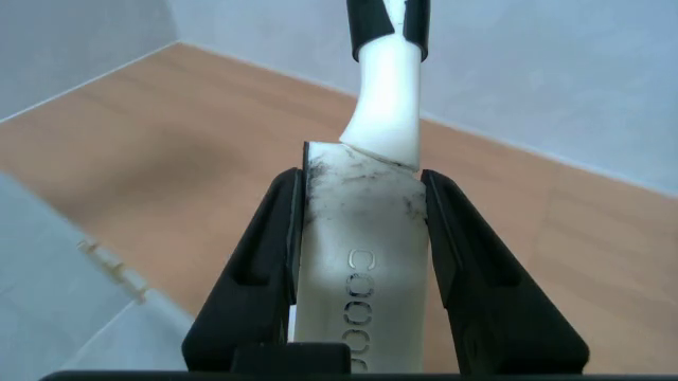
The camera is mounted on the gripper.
Operator: What's the depth to point [261, 160], in m? Number only.
Robot: 0.721
Operator: Kindly provide the distance between point [578, 266] and point [522, 67]. Measure in m. Number only.
Robot: 0.337
Operator: What distance separates point [181, 44] from the camera, in m? Number only.
Robot: 1.055
Operator: in the picture how much farther away point [30, 127] is than point [591, 332]
Measure in m. Number only.
Robot: 0.385
Operator: Is point [578, 266] less than 1.3 m out from the lens?
Robot: yes
